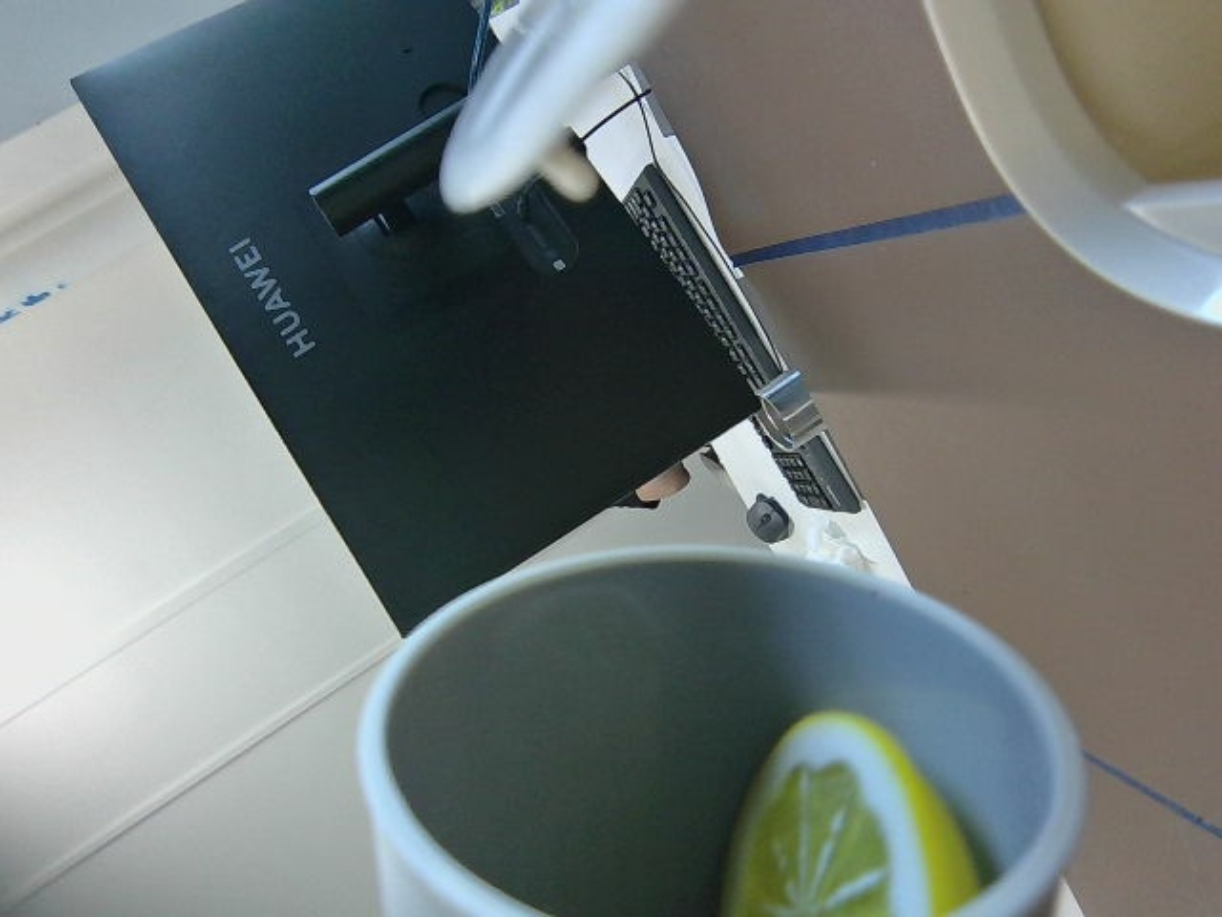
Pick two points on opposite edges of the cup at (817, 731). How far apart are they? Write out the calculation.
Actual span ~ 9.8 cm
Edge pixels: (359, 731), (1074, 731)
Span in the image = 1074 - 359 = 715 px
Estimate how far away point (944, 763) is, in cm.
13.5
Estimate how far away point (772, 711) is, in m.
0.152
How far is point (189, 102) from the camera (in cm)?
71.2
